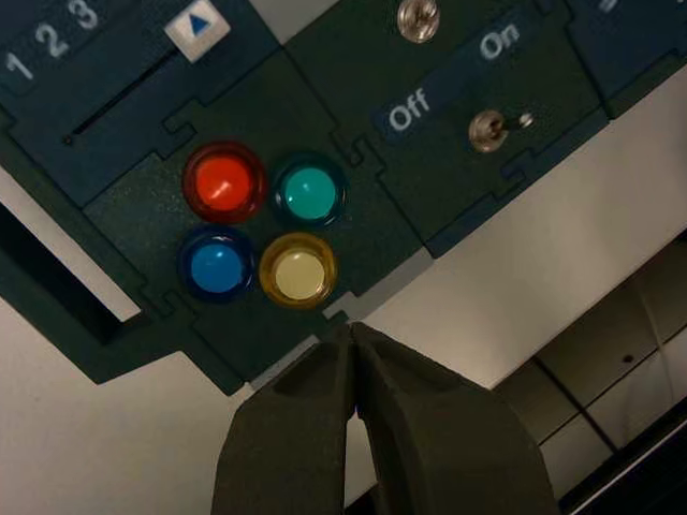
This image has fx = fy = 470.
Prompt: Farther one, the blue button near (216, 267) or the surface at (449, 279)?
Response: surface at (449, 279)

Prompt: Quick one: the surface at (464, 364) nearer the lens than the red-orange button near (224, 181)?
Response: no

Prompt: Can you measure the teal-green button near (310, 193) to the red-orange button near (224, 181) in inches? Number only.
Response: 1.3

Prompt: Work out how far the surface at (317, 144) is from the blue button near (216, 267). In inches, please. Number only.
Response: 2.5

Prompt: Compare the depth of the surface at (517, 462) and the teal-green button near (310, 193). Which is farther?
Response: teal-green button near (310, 193)

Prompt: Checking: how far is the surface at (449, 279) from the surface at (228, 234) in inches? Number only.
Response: 6.5

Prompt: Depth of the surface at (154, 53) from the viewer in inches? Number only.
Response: 6.6

